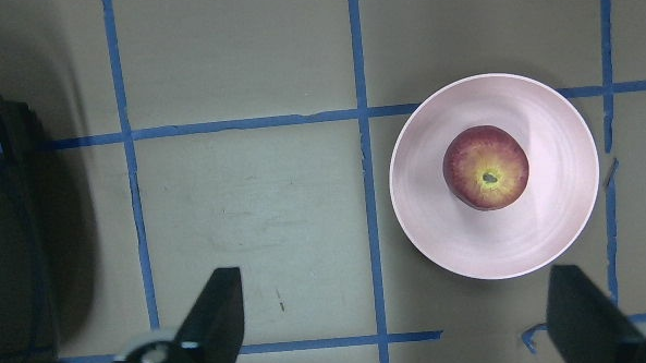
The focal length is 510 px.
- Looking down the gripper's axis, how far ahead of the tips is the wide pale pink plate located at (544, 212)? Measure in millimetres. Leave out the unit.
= 342
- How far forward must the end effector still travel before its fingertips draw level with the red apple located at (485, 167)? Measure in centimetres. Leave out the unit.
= 28.1
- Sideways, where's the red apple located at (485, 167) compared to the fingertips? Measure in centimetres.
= right: 9.2
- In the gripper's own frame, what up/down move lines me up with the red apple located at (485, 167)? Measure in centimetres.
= down: 2.9
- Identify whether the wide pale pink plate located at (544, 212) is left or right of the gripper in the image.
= right
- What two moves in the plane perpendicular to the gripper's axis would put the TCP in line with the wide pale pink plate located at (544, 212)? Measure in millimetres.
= right: 167 / down: 88
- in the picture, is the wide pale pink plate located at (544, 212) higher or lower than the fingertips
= higher
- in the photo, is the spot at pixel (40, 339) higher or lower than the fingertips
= lower
